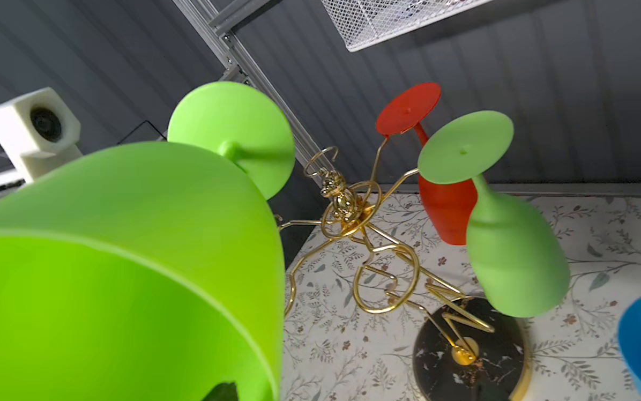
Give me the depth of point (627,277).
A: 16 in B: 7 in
A
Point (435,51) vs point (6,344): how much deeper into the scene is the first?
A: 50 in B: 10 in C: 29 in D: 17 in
D
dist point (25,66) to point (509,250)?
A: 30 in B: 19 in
A
